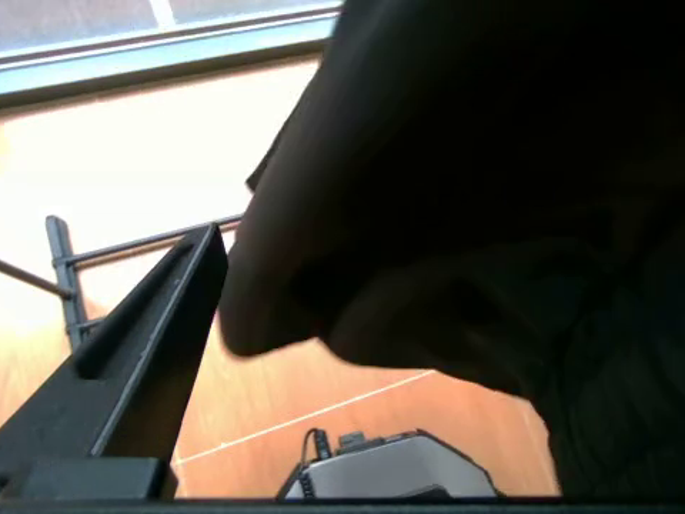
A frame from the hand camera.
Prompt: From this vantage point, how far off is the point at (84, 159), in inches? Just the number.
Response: 45.1

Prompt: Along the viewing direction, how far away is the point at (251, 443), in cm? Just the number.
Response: 104.3

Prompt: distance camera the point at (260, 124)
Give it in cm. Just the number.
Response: 122.9

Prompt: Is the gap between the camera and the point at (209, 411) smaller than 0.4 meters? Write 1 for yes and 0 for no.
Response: 0

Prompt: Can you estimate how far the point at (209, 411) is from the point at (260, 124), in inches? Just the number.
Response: 28.3

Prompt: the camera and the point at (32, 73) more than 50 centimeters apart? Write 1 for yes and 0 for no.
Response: 1

